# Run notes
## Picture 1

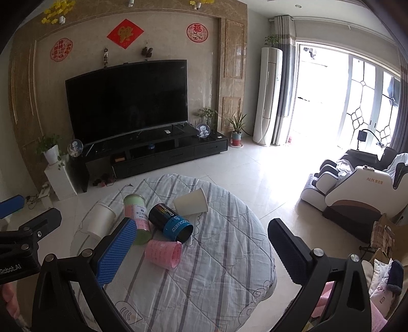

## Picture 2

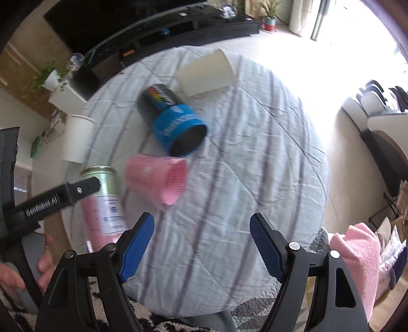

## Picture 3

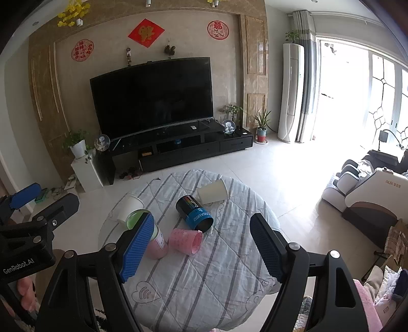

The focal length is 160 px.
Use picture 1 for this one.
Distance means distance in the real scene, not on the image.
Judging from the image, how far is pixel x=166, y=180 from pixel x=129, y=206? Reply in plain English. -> Pixel x=166, y=180 and pixel x=129, y=206 sit about 0.21m from each other.
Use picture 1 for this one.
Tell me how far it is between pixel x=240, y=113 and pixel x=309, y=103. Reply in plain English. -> The real-world distance between pixel x=240, y=113 and pixel x=309, y=103 is approximately 1.86m.
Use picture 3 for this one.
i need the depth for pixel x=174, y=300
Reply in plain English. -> From the lens, pixel x=174, y=300 is about 0.27m away.
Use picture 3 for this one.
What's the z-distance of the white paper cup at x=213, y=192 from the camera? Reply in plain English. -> The white paper cup at x=213, y=192 has a depth from the camera of 0.48m.
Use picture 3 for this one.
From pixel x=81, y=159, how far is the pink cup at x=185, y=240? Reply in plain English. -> The distance separating pixel x=81, y=159 and the pink cup at x=185, y=240 is roughly 1.75m.
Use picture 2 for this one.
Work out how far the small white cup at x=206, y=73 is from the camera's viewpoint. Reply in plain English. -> The distance between the camera and the small white cup at x=206, y=73 comes out to 0.20m.
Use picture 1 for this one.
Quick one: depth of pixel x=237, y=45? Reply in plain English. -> The picture puts pixel x=237, y=45 at a depth of 1.70m.
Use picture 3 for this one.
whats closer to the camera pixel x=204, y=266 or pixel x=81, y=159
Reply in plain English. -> In the depth comparison of pixel x=204, y=266 and pixel x=81, y=159, the closer one is pixel x=204, y=266.
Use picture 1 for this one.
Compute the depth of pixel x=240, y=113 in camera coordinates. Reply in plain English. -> The camera is separated from pixel x=240, y=113 by 2.43m.
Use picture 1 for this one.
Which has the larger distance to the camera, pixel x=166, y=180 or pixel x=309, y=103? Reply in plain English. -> Ranking pixel x=166, y=180 and pixel x=309, y=103 by depth, the farther comes out as pixel x=309, y=103.
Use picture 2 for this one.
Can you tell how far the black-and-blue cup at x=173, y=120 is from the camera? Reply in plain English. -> In camera coordinates, the black-and-blue cup at x=173, y=120 has a depth of 0.18m.
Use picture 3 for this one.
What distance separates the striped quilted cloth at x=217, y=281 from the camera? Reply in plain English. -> Looking through the camera, the striped quilted cloth at x=217, y=281 is about 0.31m away.
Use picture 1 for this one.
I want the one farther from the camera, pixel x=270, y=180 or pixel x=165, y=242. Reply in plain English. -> Of the two, pixel x=270, y=180 and pixel x=165, y=242, the farther is pixel x=270, y=180.
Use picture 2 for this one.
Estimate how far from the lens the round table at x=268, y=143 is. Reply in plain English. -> Relative to the camera, the round table at x=268, y=143 sits at a depth of 0.22m.
